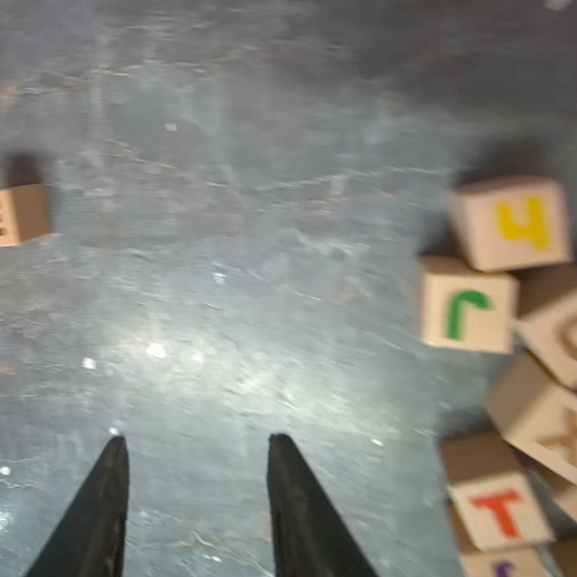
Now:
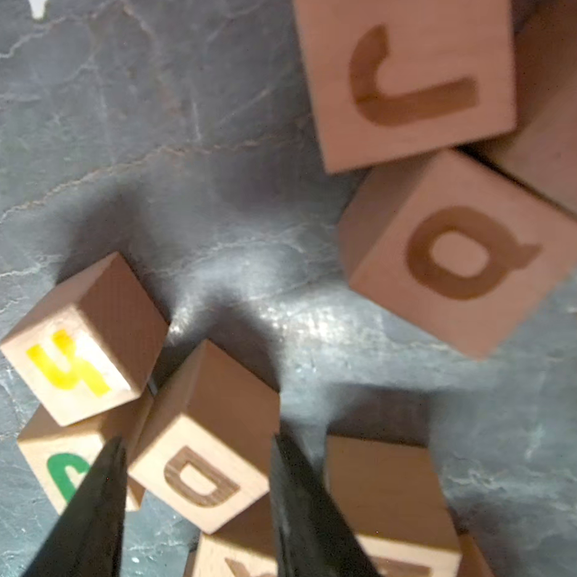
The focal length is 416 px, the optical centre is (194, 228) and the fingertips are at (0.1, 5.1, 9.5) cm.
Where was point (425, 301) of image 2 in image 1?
out of view
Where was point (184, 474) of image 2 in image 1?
[573, 329]
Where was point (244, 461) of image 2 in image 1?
out of view
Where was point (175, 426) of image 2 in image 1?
out of view
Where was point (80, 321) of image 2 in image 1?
[554, 193]
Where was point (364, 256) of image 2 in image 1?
out of view
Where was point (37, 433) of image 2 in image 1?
[451, 270]
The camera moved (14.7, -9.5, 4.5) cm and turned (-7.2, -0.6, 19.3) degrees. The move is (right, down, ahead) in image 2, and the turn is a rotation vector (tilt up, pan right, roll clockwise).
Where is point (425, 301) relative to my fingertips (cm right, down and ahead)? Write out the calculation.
Match in image 1: out of view, so can't triangulate
Estimated depth ≈ 7.9 cm
Right of the camera = (x − centre x) × depth / focal length = (425 − 194) × 7.9 / 416 = 4.4 cm
Down from the camera = (y − centre y) × depth / focal length = (301 − 228) × 7.9 / 416 = 1.4 cm
From the fingertips = (right, down, depth) − fingertips = (4.4, 1.4, 7.9) − (0.1, 5.1, 9.5) = (4.3, -3.7, -1.6) cm
Between the fingers? no
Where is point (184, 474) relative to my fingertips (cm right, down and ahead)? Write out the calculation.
Match in image 1: (573, 329)
Lens distortion: small
Without the rotation = (573, 329) rotated by (7.2, 0.6, -19.3) degrees = (583, 145)
Disparity in x = 583 − 184 = 399 px
Pixels from centre = 583 − 194 = 389 px
Depth = (focal length × move right − pixels from centre × move ahead) / disparity = (416 × 14.7 − 389 × 4.5) / 399 = (6115.2 − 1750.5) / 399 = 4364.7 / 399 = 10.9 cm
Right of the camera ≈ -0.3 cm
Down from the camera ≈ 6.0 cm
From the fingertips = (right, down, depth) − fingertips = (-0.3, 6.0, 10.9) − (0.1, 5.1, 9.5) = (-0.4, 0.9, 1.4) cm
Between the fingers? maybe
